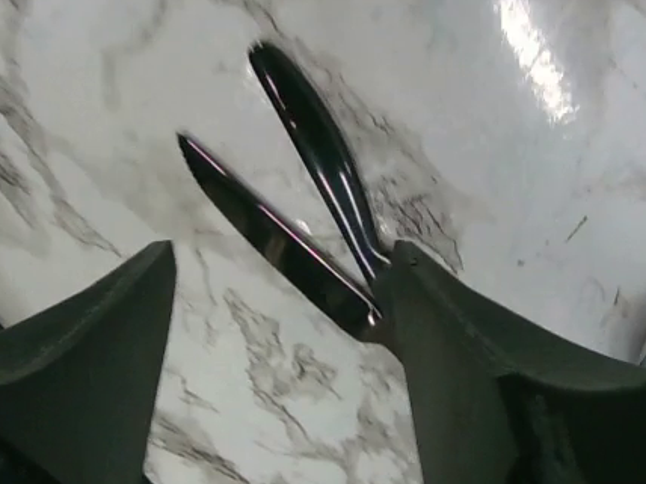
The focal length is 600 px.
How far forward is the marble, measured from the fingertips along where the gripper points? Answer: Approximately 9.1 cm
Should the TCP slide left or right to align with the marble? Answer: Right
